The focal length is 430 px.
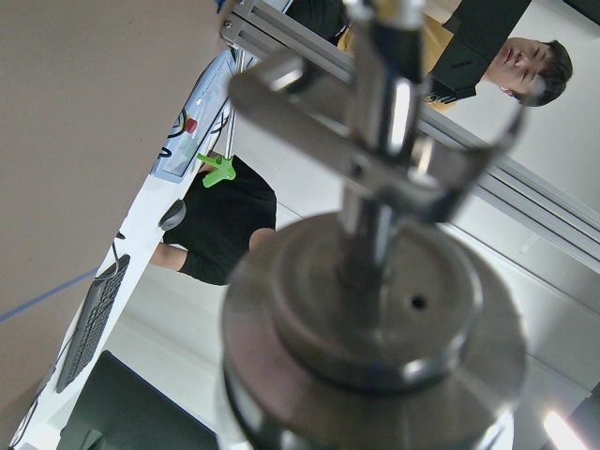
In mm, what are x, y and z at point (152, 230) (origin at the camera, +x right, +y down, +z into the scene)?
(-416, 18, 1213)

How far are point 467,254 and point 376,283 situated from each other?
0.121 feet

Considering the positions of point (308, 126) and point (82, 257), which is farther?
point (82, 257)

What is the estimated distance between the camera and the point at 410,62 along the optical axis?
98 mm

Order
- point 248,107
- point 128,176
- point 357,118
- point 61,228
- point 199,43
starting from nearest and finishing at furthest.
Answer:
point 357,118 → point 248,107 → point 61,228 → point 199,43 → point 128,176

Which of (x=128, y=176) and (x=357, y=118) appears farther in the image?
(x=128, y=176)

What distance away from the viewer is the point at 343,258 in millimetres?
131

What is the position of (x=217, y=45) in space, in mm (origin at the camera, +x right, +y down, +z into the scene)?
(-108, -231, 563)

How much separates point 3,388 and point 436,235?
62.9 cm

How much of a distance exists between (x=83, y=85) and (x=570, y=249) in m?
0.58

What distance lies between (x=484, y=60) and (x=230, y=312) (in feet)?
3.97

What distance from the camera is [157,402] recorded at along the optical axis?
794 mm

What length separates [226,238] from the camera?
1.64 m

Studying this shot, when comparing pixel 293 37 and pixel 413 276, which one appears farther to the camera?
pixel 293 37

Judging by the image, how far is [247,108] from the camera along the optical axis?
13.1 centimetres

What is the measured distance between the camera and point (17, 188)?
1.149ft

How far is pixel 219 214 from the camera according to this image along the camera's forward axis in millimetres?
1640

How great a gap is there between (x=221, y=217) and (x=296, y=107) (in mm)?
1548

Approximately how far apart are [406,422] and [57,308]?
1.932 feet

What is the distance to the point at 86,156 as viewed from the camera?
0.42 m

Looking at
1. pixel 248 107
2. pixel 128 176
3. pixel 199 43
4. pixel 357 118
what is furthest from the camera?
pixel 128 176

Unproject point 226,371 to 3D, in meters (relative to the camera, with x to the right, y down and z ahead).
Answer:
(-0.023, 0.045, 0.133)

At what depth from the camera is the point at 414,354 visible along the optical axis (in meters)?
0.12
